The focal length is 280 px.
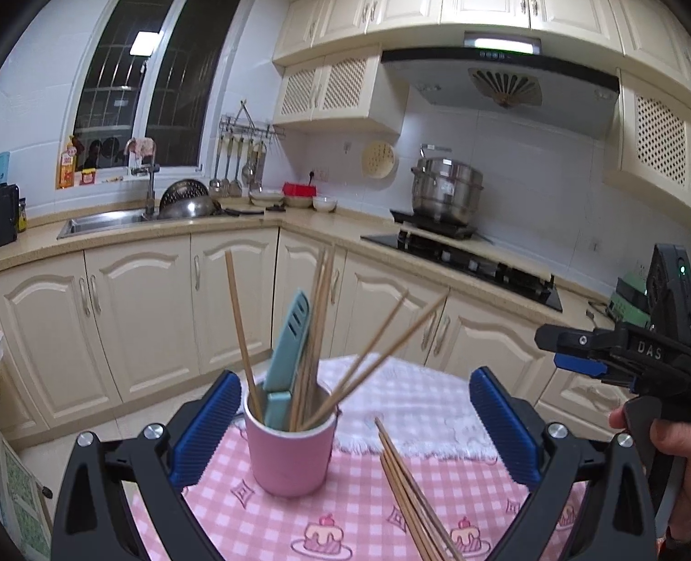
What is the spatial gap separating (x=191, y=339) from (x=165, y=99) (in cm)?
131.8

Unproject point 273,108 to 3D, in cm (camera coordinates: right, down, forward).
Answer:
(-47.5, -112.6, 154.1)

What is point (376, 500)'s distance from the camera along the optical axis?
22.5 cm

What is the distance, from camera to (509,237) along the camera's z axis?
3.780ft

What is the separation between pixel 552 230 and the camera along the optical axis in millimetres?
1007

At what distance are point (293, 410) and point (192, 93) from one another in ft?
5.79

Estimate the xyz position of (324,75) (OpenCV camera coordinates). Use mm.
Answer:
(-127, -1155, 1264)

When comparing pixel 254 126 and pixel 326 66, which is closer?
pixel 326 66

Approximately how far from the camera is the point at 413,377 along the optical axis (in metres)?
0.43

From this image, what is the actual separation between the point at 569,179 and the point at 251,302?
1601 mm

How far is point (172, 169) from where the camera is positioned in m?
1.29

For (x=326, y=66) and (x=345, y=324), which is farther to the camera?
(x=326, y=66)

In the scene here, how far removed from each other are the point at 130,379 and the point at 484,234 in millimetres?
1730

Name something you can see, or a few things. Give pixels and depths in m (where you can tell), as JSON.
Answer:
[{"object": "counter", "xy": [336, 224]}, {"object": "pale blue spatula", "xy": [286, 348], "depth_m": 0.245}, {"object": "pink cup", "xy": [289, 447], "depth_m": 0.186}]

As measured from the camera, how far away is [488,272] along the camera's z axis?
3.008 ft

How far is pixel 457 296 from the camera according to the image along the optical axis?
2.595 ft

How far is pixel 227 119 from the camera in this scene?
134.7 cm

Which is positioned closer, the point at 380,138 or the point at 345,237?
the point at 345,237
